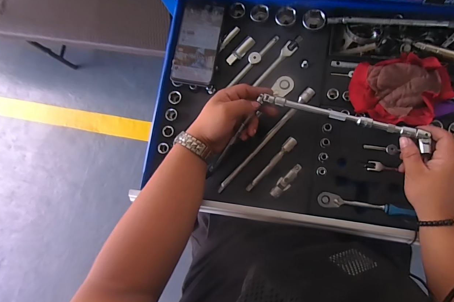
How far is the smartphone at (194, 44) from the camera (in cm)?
48.6
